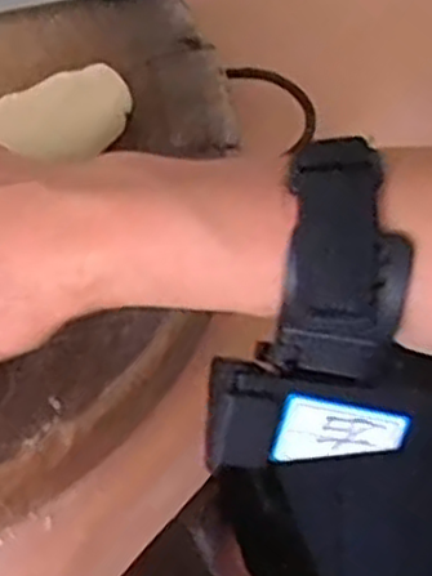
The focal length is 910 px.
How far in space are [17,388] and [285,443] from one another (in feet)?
0.326

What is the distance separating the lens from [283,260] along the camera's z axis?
0.868ft

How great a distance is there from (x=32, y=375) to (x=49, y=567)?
75mm

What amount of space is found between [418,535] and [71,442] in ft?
0.875

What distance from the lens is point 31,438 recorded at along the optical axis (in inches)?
12.34

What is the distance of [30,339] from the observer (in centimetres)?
28.1

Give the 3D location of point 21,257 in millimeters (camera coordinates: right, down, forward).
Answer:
(-58, -9, 270)

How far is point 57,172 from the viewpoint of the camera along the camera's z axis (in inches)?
11.34

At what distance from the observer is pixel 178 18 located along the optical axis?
0.425m

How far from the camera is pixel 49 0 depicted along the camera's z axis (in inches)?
16.77

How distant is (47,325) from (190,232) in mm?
54

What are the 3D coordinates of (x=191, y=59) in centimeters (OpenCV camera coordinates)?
(-1.1, -10.3, 40.9)

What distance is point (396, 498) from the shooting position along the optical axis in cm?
50.9

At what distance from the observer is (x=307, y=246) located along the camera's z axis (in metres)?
0.260

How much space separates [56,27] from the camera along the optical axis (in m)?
0.419

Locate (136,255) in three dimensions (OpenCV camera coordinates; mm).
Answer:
(-24, -10, 270)
